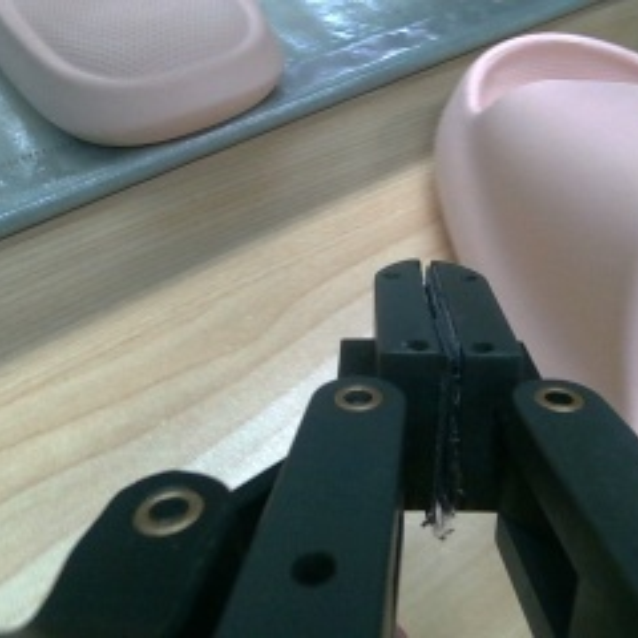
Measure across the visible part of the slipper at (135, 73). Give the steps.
Real span ≈ 9.3 cm
Opposite edges: (3, 73), (280, 73)
Apparent span = 280 - 3 = 277 px
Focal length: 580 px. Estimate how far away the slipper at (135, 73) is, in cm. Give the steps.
Depth = focal length · real span / apparent span = 580 · 9.3 / 277 = 19.5 cm
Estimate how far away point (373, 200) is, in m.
0.206
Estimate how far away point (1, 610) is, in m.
0.130
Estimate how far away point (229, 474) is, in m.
0.151
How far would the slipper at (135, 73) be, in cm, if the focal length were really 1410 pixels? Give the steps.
Depth = focal length · real span / apparent span = 1410 · 9.3 / 277 = 47.3 cm
